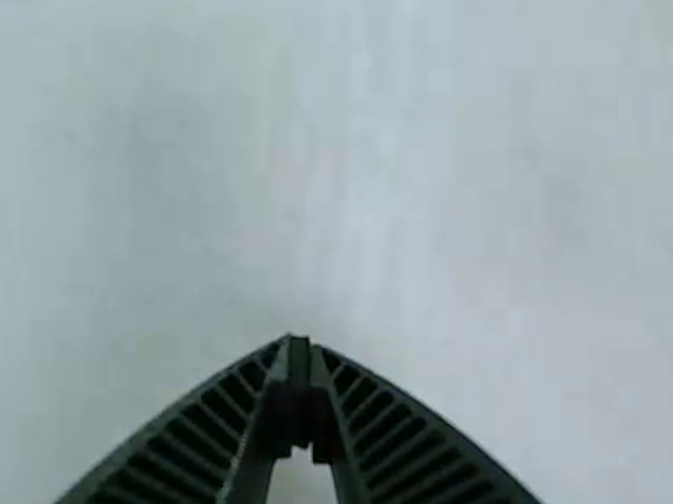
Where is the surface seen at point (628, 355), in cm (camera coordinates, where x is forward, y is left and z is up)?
(13.6, -5.3, -1.9)

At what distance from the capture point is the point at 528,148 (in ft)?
0.494

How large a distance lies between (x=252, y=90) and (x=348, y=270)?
0.051m

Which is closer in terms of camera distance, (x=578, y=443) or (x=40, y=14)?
(x=578, y=443)

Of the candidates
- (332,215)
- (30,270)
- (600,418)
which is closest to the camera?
(600,418)

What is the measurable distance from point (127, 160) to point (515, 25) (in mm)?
97

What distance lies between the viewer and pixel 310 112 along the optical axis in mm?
170

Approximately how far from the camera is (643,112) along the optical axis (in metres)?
0.144

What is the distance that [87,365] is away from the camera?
178 millimetres

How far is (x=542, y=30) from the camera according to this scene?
6.09 inches

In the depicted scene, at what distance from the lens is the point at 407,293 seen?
0.153m

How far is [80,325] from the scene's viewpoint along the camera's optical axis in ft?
0.593

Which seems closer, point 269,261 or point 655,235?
point 655,235

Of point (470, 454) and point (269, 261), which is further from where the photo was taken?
point (269, 261)

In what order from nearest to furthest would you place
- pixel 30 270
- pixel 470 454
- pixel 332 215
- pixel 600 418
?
pixel 470 454
pixel 600 418
pixel 332 215
pixel 30 270

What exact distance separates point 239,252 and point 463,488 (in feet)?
0.296

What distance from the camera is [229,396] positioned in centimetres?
11.9

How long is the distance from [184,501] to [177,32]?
0.130 meters

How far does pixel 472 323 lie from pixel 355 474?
0.058 m

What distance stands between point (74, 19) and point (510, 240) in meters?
0.132

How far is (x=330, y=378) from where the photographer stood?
119 mm

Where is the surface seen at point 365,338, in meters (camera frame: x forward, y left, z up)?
(0.154, -0.006, -0.018)

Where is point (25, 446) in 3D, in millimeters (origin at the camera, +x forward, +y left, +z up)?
(179, 73, -46)
